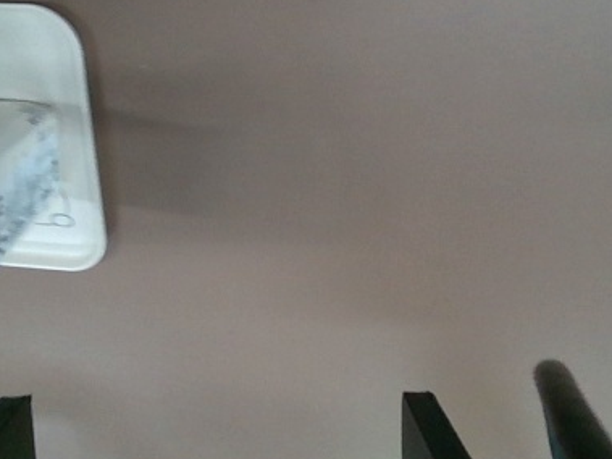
depth to point (218, 324): 546 mm
point (603, 437) depth estimate: 129 mm
point (570, 130) depth value: 431 mm
point (570, 130) ↔ point (603, 437) distance: 342 mm
Euclidean distance point (582, 296) to point (365, 231): 176 mm
estimated 3D distance, point (73, 25) to point (218, 324): 274 mm
point (202, 244) distance from viewpoint: 501 mm
